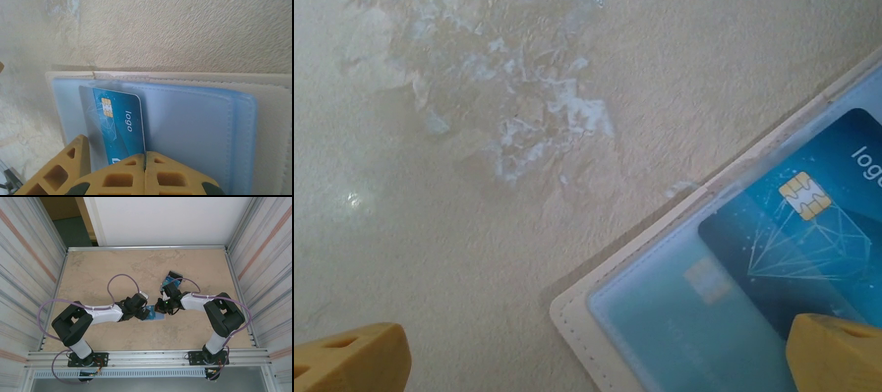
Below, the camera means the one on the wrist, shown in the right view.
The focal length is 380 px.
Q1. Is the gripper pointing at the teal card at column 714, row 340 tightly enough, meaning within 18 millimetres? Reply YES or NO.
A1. NO

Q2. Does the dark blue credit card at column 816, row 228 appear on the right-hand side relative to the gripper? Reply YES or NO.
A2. YES

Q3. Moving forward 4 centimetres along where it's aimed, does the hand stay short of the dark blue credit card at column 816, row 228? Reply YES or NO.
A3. NO

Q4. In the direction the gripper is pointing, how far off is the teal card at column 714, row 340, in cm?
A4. I'd say 0.6 centimetres.

